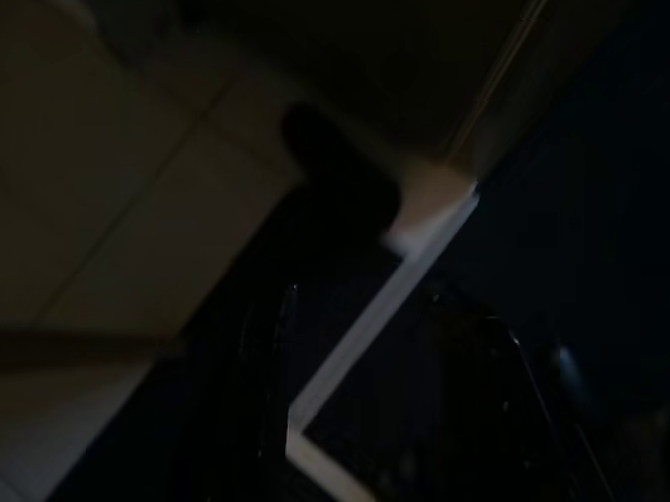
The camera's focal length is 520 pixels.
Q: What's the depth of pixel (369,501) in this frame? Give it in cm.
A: Roughly 64.3 centimeters from the viewpoint.
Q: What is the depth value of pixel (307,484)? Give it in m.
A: 0.650 meters.
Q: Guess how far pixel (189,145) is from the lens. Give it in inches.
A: 30.2 inches.
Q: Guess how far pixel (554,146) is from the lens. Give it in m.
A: I'd estimate 0.727 meters.
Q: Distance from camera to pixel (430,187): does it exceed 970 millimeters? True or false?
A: false
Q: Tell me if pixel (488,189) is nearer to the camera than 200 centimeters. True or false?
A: true
